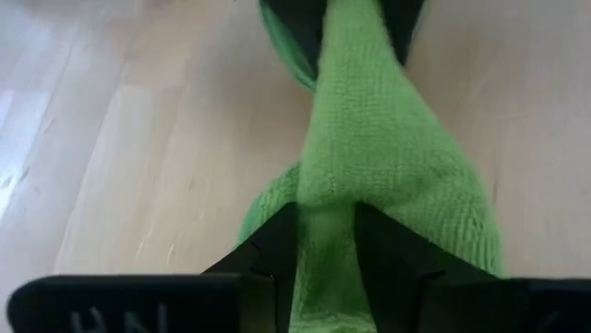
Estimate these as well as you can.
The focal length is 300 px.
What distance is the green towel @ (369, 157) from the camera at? Approx. 10.4 centimeters.
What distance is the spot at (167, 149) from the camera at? Approx. 15.4 centimeters.
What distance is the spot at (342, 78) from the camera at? Approx. 10.9 centimeters.
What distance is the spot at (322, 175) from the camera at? Approx. 10.3 centimeters.
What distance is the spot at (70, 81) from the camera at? Approx. 18.8 centimeters.
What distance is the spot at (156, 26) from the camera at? Approx. 18.3 centimeters.
